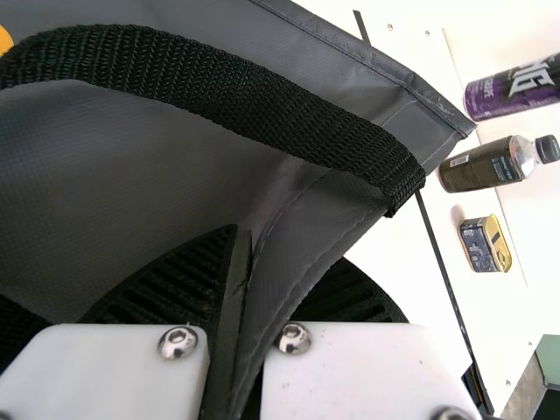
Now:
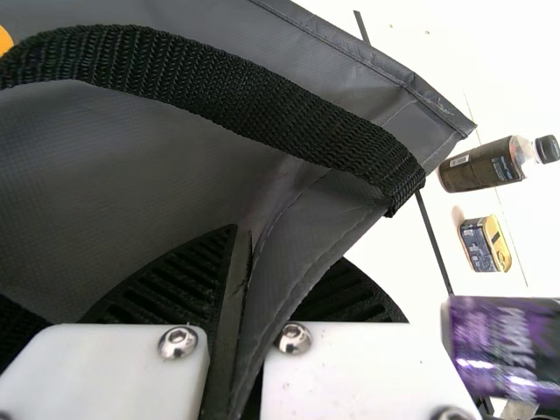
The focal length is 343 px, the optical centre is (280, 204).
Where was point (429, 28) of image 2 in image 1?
[429, 28]
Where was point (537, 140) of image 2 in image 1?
[537, 140]
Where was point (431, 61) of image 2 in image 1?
[432, 61]
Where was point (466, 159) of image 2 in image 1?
[466, 159]
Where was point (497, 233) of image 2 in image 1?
[497, 233]
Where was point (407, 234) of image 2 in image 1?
[406, 234]
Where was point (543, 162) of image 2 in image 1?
[543, 162]
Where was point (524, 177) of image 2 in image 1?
[524, 177]
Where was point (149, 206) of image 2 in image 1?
[147, 205]
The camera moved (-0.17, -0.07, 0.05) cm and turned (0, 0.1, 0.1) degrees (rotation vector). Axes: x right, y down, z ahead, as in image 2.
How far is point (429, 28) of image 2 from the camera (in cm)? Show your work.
In image 1: (429, 28)
Lens distortion: small
Corrected for the turn = (429, 28) rotated by (0, -0.1, -0.1) degrees = (428, 28)
Disparity in x = 428 − 429 = -1 px, too small to triangulate
Depth by eye ≈ 69.1 cm
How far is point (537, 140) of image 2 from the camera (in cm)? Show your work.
In image 1: (537, 140)
Lens distortion: small
Corrected for the turn = (537, 140) rotated by (0, -0.1, -0.1) degrees = (536, 140)
Disparity in x = 536 − 537 = -1 px, too small to triangulate
Depth by eye ≈ 48.1 cm
